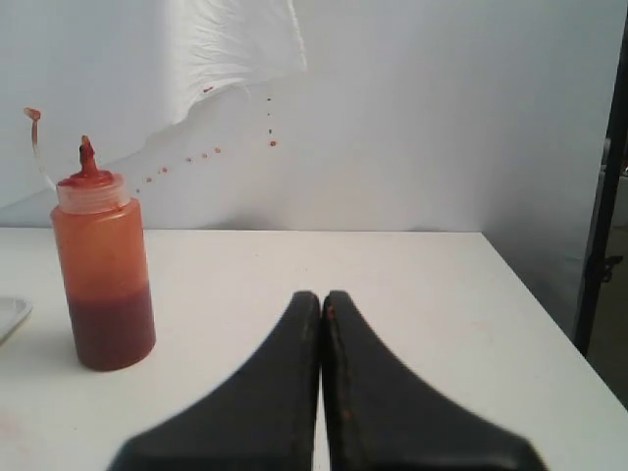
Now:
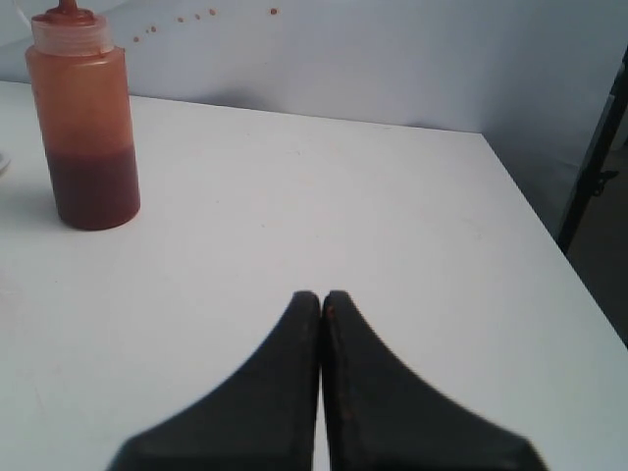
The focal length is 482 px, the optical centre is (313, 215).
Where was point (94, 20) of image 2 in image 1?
[113, 179]
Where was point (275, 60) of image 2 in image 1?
[277, 185]
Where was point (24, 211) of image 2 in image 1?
[45, 357]
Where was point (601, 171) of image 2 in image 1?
[606, 256]
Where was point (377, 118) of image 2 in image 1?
[378, 227]
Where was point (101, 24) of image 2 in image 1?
[119, 182]
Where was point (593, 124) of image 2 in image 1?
[586, 214]
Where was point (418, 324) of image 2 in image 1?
hidden
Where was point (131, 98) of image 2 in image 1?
[146, 234]
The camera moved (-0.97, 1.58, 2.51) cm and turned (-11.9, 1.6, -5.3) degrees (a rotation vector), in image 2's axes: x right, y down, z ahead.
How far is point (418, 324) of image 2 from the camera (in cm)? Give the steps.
Same point in image 1: hidden, so can't triangulate
Depth ≈ 37.6 cm
